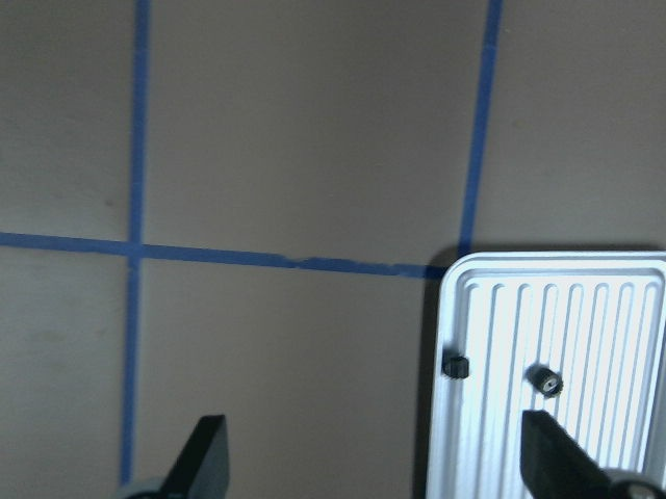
point (86, 398) further than 0.2 metres from cam
Format: JSON
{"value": true}
Say whether point (538, 438) is located less than 0.2 metres from the camera that shot this. Format: JSON
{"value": true}
Relative to the camera, is point (642, 428) farther off than point (185, 108)? Format: JSON
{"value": true}
please estimate depth for point (109, 148)
I need it in m. Format: JSON
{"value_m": 0.324}
For this image, is point (523, 48) less than 0.1 metres away from the camera? Format: JSON
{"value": false}
please estimate depth for point (427, 327)
I need it in m. Format: JSON
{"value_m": 0.360}
